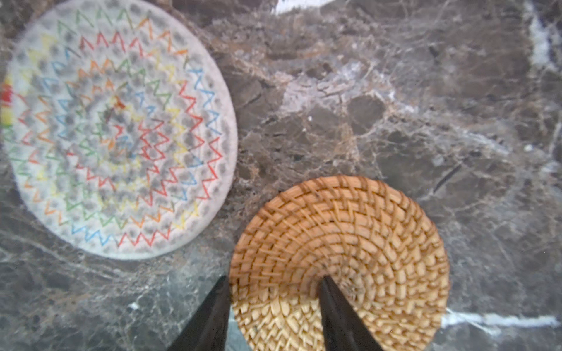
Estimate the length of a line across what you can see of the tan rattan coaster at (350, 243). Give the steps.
True size ≈ 10.3 cm
Edge pixels: (231, 263), (448, 263)
Apparent size = 448 - 231 = 217 px
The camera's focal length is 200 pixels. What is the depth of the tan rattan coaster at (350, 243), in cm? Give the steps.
Depth = focal length · true size / apparent size = 200 · 10.3 / 217 = 9.5 cm
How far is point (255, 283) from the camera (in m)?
0.094
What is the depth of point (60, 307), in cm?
10.5
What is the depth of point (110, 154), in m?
0.088
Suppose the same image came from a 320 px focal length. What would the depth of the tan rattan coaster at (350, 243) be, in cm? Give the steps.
Depth = focal length · true size / apparent size = 320 · 10.3 / 217 = 15.2 cm
